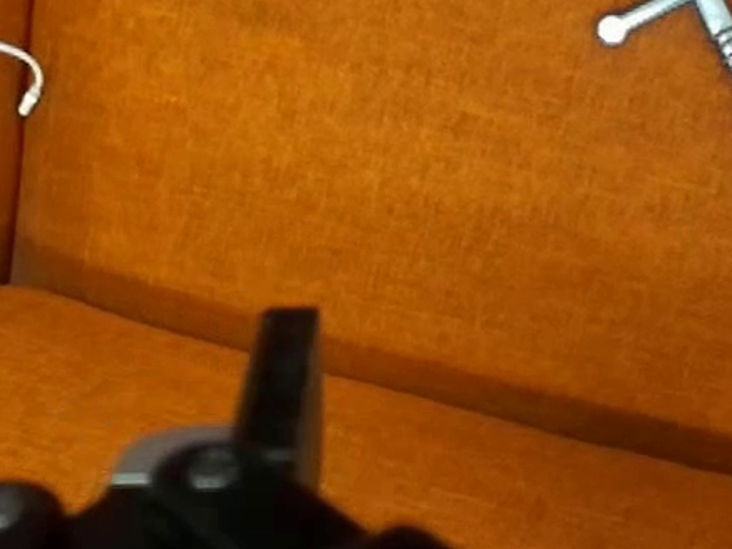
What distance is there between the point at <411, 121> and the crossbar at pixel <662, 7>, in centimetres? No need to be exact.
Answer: About 15cm.
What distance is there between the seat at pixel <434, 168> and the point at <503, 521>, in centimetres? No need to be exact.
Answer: About 20cm.
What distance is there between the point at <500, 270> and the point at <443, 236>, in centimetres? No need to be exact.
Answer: About 4cm.
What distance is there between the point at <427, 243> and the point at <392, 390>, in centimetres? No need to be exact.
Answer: About 9cm.
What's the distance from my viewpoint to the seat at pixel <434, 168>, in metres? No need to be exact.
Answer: The camera is 0.69m from the seat at pixel <434, 168>.
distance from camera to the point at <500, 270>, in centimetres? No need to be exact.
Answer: The point at <500, 270> sits about 69cm away.
